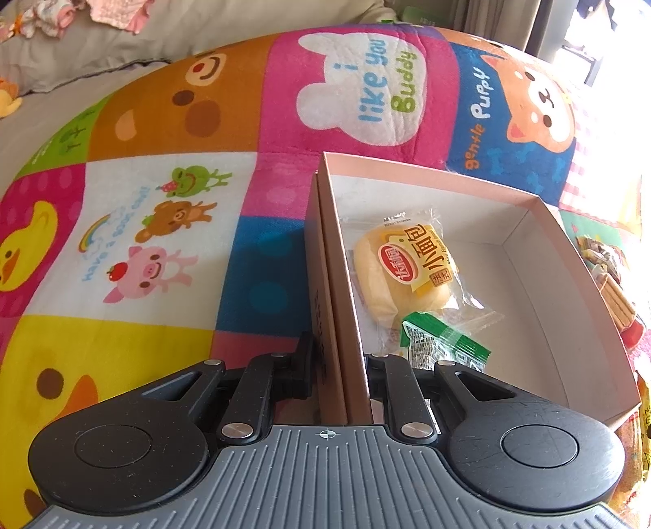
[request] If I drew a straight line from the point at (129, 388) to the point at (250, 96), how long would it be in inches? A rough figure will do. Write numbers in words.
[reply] Ten inches
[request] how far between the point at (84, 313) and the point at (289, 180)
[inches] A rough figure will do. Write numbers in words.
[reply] Eight inches
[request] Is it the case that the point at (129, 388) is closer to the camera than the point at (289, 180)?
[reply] Yes
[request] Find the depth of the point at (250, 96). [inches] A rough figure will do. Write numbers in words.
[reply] Ten inches
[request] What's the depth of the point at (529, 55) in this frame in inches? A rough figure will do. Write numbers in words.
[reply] Twelve inches
